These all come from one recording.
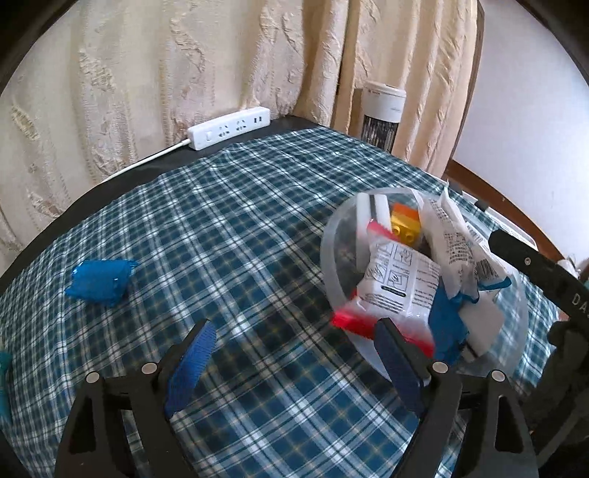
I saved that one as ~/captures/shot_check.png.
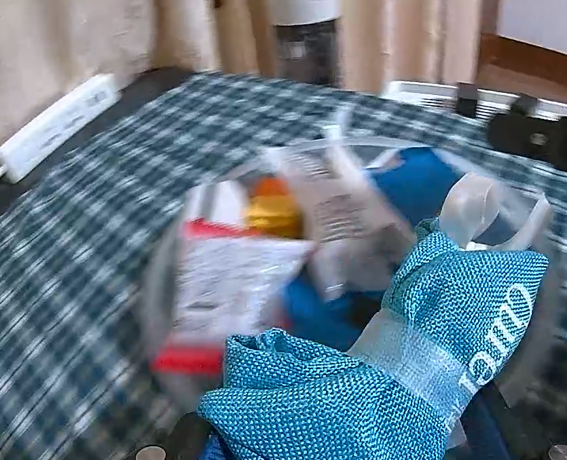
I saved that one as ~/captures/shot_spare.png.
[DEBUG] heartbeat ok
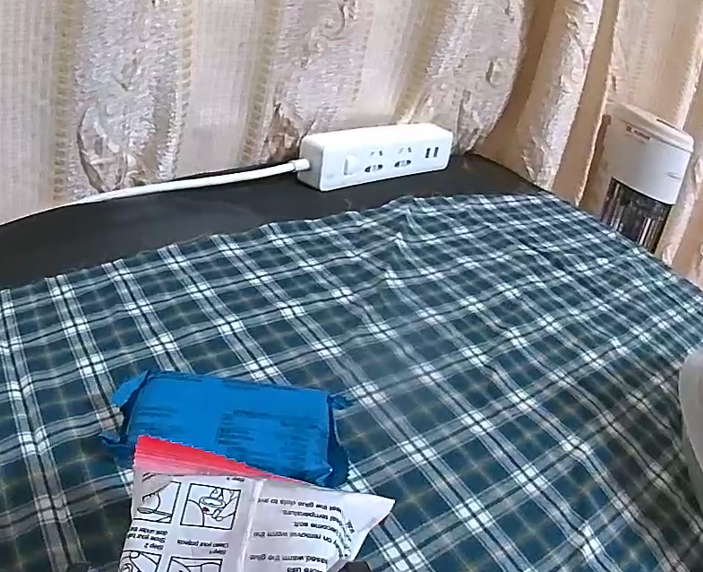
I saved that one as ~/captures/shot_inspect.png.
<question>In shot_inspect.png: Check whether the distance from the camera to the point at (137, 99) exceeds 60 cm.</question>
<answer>no</answer>
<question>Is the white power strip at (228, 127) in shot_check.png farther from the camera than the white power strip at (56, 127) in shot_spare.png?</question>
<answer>no</answer>
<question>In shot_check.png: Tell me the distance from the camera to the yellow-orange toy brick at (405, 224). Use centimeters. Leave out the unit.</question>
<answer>19.0</answer>
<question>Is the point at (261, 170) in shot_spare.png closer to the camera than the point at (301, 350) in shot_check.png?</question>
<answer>no</answer>
